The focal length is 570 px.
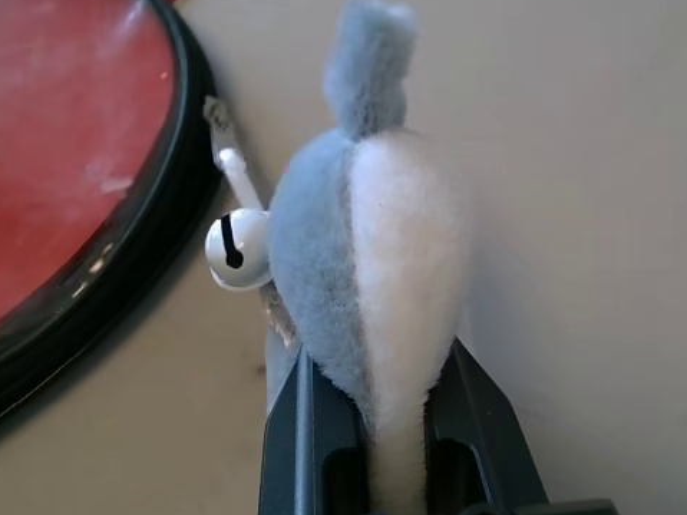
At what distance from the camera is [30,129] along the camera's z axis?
0.212 metres

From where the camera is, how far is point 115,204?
0.190 metres

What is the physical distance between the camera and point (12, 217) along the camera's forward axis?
0.197m

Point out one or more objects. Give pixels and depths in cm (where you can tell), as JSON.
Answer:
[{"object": "small white bell", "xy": [240, 248], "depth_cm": 13.8}, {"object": "fuzzy grey-white charm", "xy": [375, 246]}]

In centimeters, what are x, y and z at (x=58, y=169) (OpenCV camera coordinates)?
(-9.9, -3.0, 20.3)

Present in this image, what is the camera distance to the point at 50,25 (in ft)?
0.764

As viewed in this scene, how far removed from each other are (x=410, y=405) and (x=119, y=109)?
16.6 cm

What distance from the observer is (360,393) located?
0.095 m

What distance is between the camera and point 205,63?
0.708 ft

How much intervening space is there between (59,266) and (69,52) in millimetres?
93

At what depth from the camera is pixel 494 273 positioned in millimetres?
174

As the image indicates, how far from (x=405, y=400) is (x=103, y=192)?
142mm

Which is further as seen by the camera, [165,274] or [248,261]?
[165,274]

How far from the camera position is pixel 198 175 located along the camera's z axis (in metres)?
0.198

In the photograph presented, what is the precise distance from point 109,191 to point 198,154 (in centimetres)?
3.2

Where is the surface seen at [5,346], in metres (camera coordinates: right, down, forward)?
(-0.102, 0.027, 0.173)
